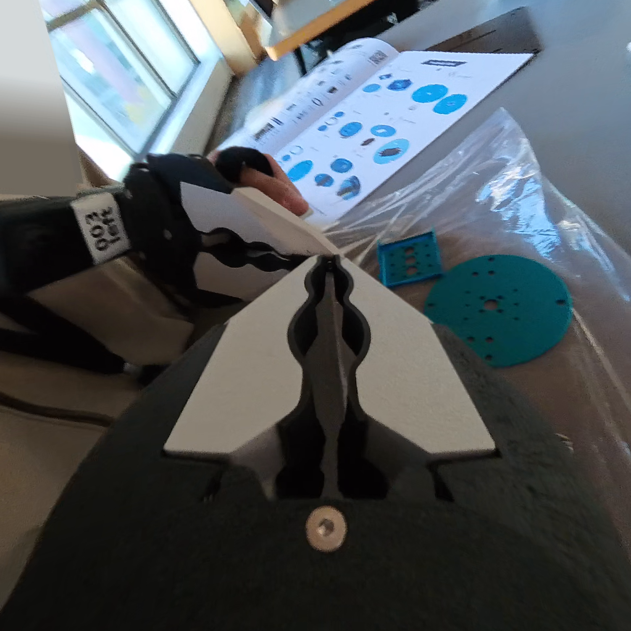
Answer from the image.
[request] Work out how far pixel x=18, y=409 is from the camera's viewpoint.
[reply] 218 millimeters
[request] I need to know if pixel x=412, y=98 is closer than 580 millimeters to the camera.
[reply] yes
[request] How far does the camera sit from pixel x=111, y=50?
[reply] 2827 millimeters
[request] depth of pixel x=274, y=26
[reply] 1016 millimeters
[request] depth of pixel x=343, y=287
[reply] 119 millimeters
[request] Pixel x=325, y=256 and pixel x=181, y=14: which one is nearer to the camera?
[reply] pixel x=325, y=256
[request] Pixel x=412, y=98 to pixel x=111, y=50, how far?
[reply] 3662 millimeters
